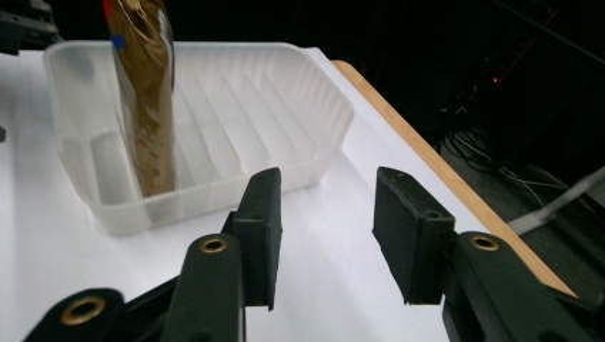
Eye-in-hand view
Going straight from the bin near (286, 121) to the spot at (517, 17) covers 923 millimeters.
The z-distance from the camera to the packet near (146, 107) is 183 millimeters.
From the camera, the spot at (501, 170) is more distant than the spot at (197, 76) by 1350 millimeters.
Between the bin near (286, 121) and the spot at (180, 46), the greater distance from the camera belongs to the bin near (286, 121).
